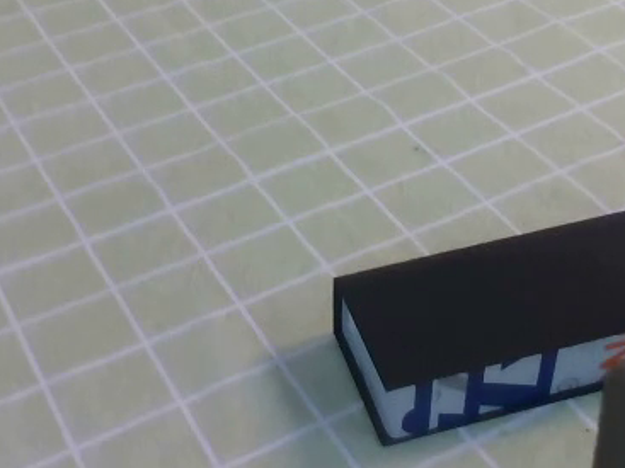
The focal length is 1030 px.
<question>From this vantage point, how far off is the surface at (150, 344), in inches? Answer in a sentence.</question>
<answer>Seen from the camera, the surface at (150, 344) lies at a depth of 18.6in.</answer>
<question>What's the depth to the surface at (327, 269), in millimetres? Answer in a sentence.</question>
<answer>From where the picture was taken, the surface at (327, 269) is about 505mm away.</answer>
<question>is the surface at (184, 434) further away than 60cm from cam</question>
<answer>No</answer>
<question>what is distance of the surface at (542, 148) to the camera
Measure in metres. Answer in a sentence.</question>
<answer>The estimated depth of the surface at (542, 148) from the camera is 0.568m.</answer>
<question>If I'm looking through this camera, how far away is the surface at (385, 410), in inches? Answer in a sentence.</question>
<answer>The depth of the surface at (385, 410) is 16.4in.</answer>
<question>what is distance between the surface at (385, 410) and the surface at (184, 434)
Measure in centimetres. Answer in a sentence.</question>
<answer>The 3D distance between the surface at (385, 410) and the surface at (184, 434) comes to 8.6cm.</answer>
